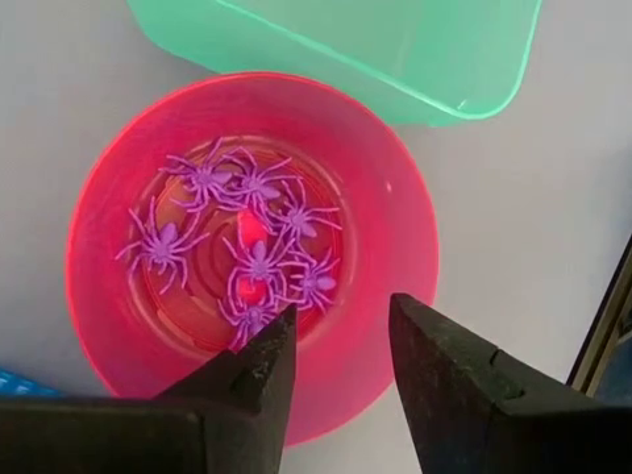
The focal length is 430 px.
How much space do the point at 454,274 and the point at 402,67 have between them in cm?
10.3

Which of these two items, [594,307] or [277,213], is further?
[594,307]

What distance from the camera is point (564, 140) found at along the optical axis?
0.782 ft

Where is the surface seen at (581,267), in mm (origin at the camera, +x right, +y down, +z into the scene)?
(152, 18, 252)

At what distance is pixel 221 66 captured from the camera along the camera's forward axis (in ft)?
0.489

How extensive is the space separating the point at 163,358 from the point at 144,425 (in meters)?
0.126

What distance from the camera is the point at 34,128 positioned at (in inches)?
5.66

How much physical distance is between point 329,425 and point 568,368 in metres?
0.181

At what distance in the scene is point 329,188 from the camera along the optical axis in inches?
6.83

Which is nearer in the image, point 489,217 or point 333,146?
point 333,146

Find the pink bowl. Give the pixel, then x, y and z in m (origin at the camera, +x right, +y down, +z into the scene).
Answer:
(105,225), at (-0.066, -0.004, 0.129)

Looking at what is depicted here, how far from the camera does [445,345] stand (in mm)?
76

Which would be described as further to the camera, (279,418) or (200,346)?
(200,346)

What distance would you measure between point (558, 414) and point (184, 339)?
0.140 m

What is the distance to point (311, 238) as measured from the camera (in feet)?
0.577

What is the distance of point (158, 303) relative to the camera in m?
0.156

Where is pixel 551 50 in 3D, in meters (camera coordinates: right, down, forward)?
(0.122, -0.097, 0.229)

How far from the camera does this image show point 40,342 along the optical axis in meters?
0.150
